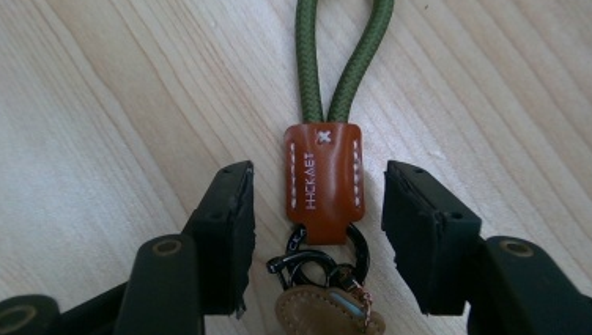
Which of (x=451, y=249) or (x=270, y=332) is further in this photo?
(x=270, y=332)

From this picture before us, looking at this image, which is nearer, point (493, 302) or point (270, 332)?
point (493, 302)

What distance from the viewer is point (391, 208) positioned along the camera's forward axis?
9.8 cm

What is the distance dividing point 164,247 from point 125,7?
0.337 ft

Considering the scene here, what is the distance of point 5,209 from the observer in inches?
4.72

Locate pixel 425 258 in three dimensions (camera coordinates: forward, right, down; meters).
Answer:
(0.074, 0.028, 0.020)

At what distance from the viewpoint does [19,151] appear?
122mm

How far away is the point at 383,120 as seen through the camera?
12.4 centimetres

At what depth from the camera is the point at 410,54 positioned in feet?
0.412

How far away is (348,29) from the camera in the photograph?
12.6 centimetres

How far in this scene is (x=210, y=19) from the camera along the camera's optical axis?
0.413ft

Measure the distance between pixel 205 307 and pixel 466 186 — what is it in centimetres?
9.7

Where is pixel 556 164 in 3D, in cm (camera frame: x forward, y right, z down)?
(12.3, 9.3, -0.1)

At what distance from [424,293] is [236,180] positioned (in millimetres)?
50

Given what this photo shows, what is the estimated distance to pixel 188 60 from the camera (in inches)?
4.91

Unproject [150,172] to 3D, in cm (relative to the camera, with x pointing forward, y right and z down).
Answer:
(12.2, -5.2, 0.2)

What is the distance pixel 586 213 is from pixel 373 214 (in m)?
0.075

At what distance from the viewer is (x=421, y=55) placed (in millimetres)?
125

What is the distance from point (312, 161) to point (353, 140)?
0.015 metres

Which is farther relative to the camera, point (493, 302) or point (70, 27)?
point (70, 27)

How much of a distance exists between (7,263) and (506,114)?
0.611 feet
